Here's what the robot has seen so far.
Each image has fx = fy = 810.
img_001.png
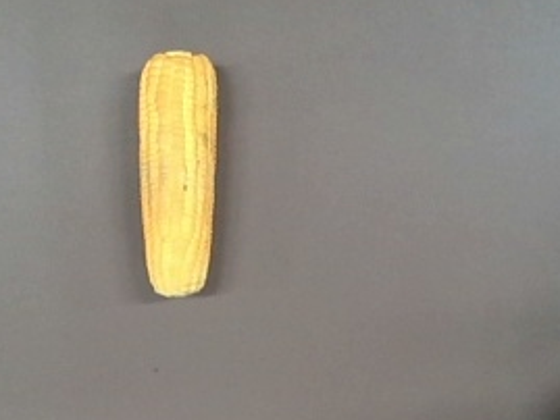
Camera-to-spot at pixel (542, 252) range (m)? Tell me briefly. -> About 0.572 m.
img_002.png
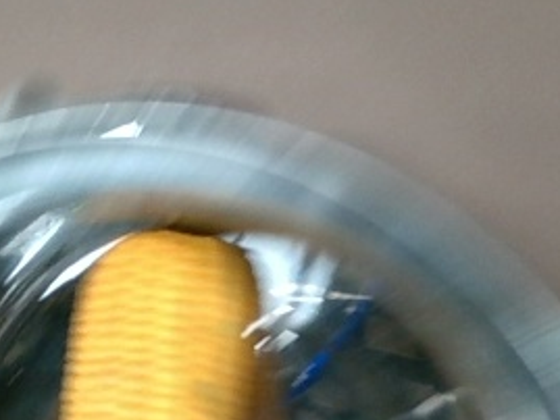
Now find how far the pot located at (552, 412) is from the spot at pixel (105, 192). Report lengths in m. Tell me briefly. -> approx 0.133 m
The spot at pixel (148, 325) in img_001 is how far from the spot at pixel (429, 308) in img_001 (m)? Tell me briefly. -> approx 0.197 m
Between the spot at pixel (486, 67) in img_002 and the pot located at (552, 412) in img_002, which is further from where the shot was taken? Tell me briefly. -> I'd go with the spot at pixel (486, 67) in img_002.
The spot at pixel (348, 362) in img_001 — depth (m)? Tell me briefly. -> Around 0.565 m.
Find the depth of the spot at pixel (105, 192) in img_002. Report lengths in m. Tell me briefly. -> It's 0.221 m away.
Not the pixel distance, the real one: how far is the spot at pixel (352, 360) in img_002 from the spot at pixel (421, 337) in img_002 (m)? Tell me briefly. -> My estimate is 0.021 m.
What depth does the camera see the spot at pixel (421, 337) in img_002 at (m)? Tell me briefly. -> Somewhere near 0.226 m.
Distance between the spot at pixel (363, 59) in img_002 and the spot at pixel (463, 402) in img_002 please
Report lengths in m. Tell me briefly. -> The distance is about 0.135 m.
